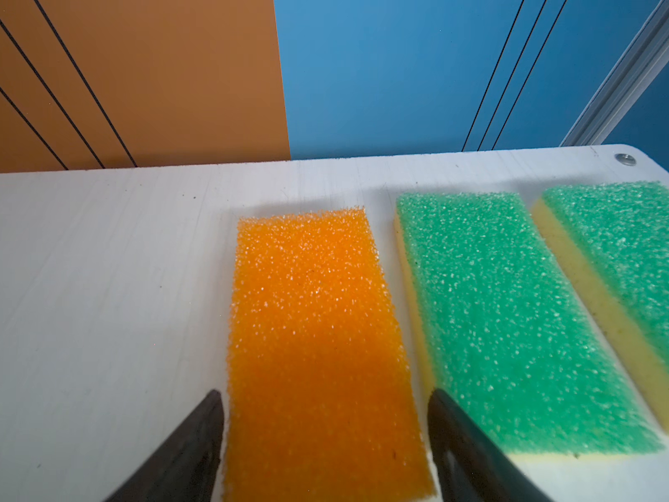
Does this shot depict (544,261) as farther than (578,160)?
No

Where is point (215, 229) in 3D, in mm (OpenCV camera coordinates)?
(-73, -13, 169)

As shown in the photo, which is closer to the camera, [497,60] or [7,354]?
[7,354]

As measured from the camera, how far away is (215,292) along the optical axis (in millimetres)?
144

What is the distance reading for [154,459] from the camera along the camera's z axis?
63 mm

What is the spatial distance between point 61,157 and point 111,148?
2.17 inches

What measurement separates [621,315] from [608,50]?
56.7 centimetres

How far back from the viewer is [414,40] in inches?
14.14

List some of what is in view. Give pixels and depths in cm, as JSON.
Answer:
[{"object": "top board", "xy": [87, 283], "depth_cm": 14.6}]

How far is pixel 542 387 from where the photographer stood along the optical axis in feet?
0.34

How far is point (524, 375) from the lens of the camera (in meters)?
0.10

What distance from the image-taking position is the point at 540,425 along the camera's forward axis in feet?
0.32

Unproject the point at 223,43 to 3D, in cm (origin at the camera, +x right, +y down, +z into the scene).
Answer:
(-11.8, -20.5, 29.1)

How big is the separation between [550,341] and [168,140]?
408mm

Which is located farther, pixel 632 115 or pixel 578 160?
pixel 632 115

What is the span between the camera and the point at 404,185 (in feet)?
0.64

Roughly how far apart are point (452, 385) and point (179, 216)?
17.1 cm

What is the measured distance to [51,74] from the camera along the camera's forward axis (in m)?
0.27
